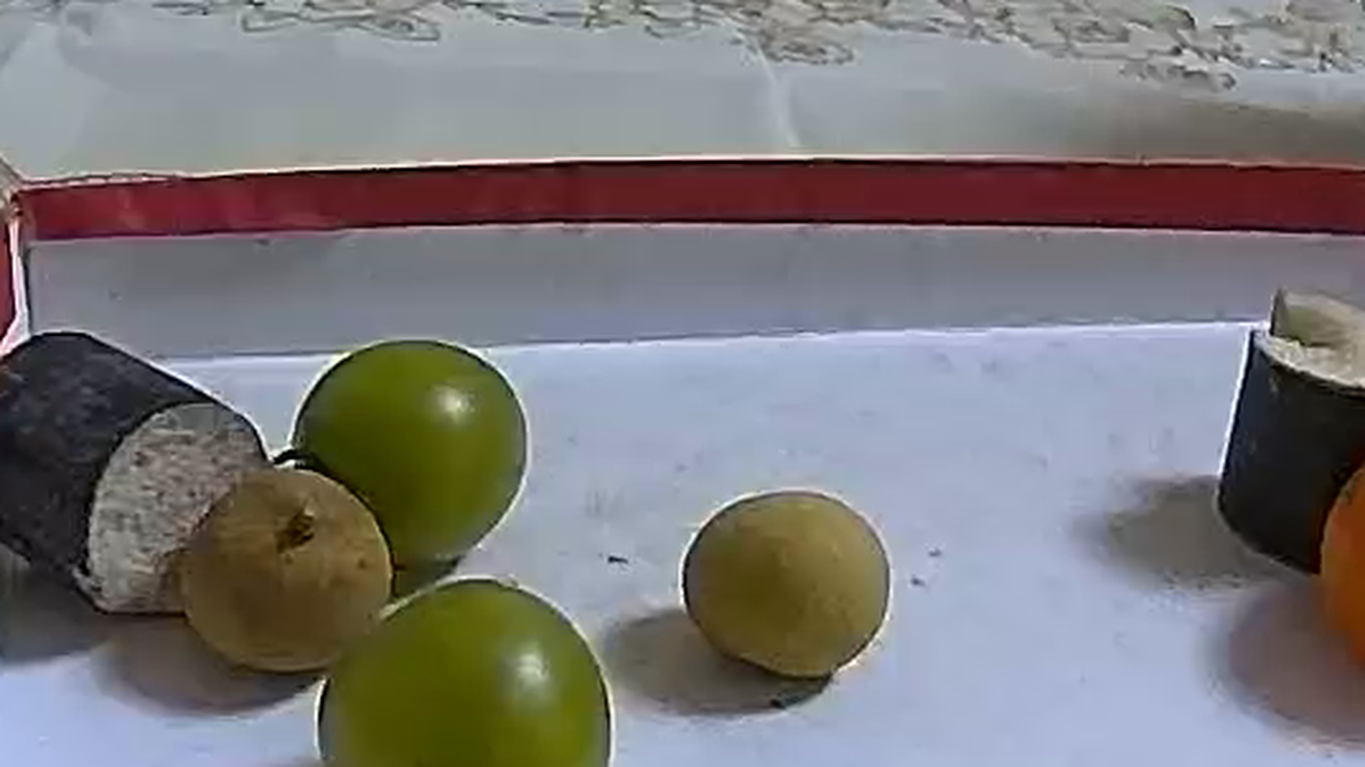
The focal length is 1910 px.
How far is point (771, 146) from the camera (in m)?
0.466
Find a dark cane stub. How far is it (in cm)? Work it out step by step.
Pixel: (100, 460)
Edges: (33, 575), (159, 366)
Span in pixels = √((159 - 33)² + (575 - 366)²) = 244 px
Real span ≈ 3.5 cm
Depth = focal length × real span / span in pixels = 1910 × 3.5 / 244 = 27.4 cm
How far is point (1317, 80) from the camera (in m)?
0.546
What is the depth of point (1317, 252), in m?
0.367
